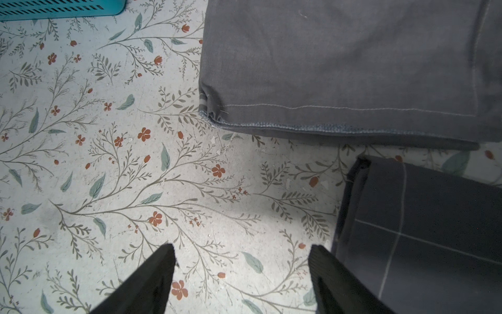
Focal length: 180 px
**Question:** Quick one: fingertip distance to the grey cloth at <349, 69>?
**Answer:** It's 182 millimeters.

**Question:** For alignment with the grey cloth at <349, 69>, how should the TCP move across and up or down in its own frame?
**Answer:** You'd move 102 millimeters to the right and 81 millimeters up.

